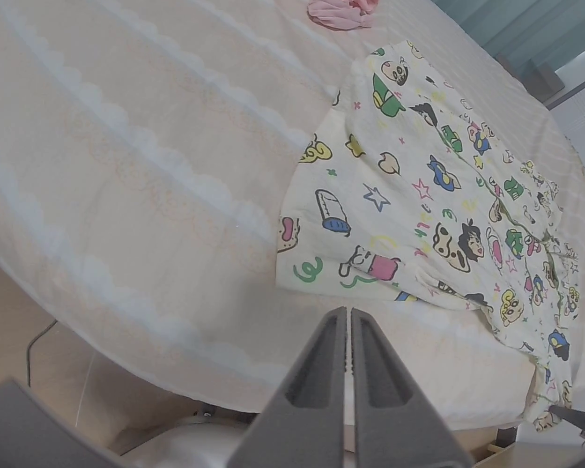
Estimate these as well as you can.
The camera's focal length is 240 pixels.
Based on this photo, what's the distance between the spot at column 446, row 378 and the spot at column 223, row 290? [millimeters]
Around 200 millimeters.
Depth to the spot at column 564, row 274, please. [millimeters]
I'd say 287 millimeters.
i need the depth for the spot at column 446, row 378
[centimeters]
17.6 centimeters, roughly.
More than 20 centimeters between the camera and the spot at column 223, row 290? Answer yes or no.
no
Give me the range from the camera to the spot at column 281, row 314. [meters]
Somewhere near 0.147 meters.
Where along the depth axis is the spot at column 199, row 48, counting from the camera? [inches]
It's about 6.7 inches away.
